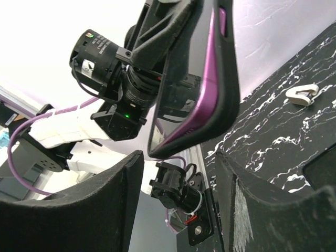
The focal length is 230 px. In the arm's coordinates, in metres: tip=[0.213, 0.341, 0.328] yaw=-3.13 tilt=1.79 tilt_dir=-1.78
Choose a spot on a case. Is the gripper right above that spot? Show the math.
Case: at (225, 99)
Spot straight below the gripper: (178, 155)
Gap right in the image ~ 0.055 m
Gap up in the image ~ -0.036 m (measured parallel to the ground, though from here the point appears above the landing spot)
Image right, in the arm's axes = (cos(yaw), sin(yaw)) = (cos(-3.13), sin(-3.13)) = (-1.000, -0.012)
Image up, in the arm's axes = (-sin(yaw), cos(yaw)) = (0.012, -1.000)
Move = gap right * image right + gap up * image up = 0.055 * (-1.000, -0.012) + (-0.036) * (0.012, -1.000) = (-0.055, 0.035) m
Target = tip + move = (0.213, 0.341) + (-0.055, 0.035) = (0.158, 0.376) m
Distance to move = sqrt((-0.055)**2 + 0.035**2) = 0.065 m
Lined up (within 0.02 m)? 0.065 >= 0.02, so no
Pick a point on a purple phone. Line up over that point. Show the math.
Purple phone: at (209, 63)
Spot straight below the gripper: (178, 155)
Gap right in the image ~ 0.058 m
Gap up in the image ~ -0.023 m (measured parallel to the ground, though from here the point appears above the landing spot)
Image right, in the arm's axes = (cos(yaw), sin(yaw)) = (cos(-3.13), sin(-3.13)) = (-1.000, -0.012)
Image up, in the arm's axes = (-sin(yaw), cos(yaw)) = (0.012, -1.000)
Move = gap right * image right + gap up * image up = 0.058 * (-1.000, -0.012) + (-0.023) * (0.012, -1.000) = (-0.058, 0.022) m
Target = tip + move = (0.213, 0.341) + (-0.058, 0.022) = (0.155, 0.363) m
Distance to move = sqrt((-0.058)**2 + 0.022**2) = 0.062 m
Lined up before moving (within 0.02 m)? 0.062 >= 0.02, so no
